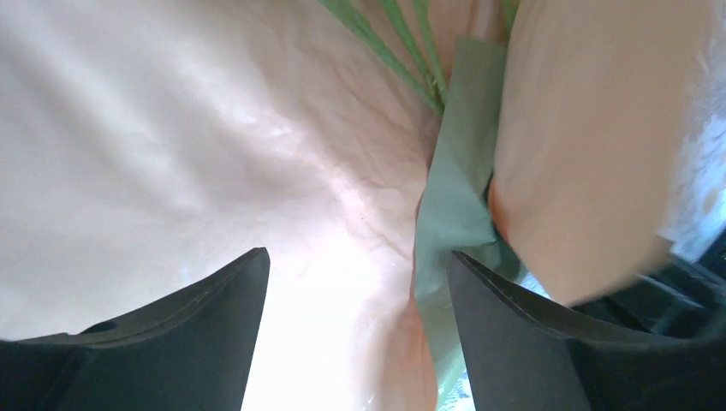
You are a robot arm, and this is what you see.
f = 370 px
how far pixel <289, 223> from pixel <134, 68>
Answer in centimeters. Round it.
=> around 10 cm
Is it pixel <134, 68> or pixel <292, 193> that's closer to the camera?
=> pixel <134, 68>
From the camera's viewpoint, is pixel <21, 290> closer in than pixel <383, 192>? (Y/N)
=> Y
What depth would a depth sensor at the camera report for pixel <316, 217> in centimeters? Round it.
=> around 21 cm
